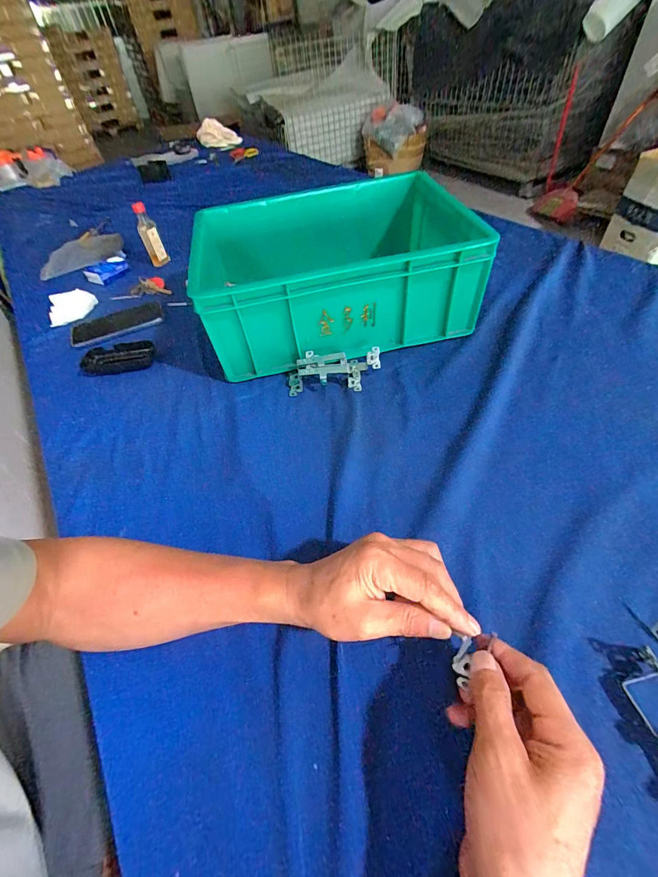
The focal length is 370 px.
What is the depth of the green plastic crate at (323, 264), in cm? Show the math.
Endpoints: (188, 296), (498, 234)
Physical size ≈ 51.5 cm
Size in pixels = √((498 - 188)² + (296 - 234)²) = 316 px
Depth = focal length · physical size / size in pixels = 370 · 51.5 / 316 = 60.3 cm
